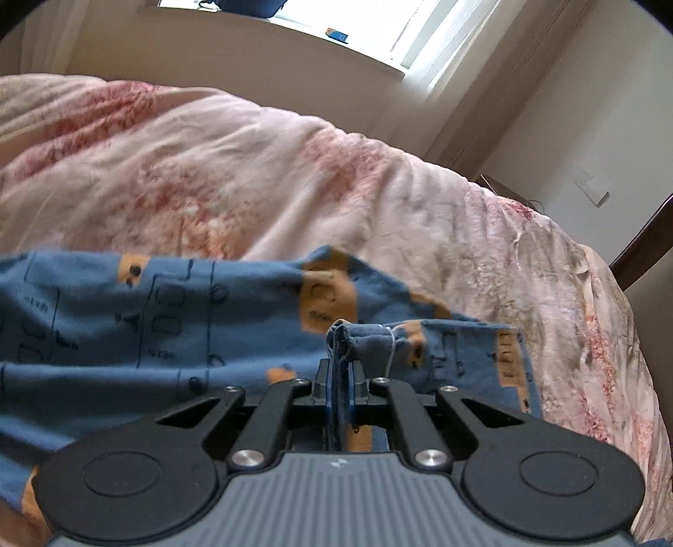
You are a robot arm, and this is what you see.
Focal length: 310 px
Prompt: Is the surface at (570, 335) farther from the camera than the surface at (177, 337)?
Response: Yes.

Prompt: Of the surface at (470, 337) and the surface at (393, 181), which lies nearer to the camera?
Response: The surface at (470, 337).

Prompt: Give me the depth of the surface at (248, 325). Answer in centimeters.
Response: 17.2 cm.

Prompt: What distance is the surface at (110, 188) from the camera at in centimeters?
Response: 16.8 cm.

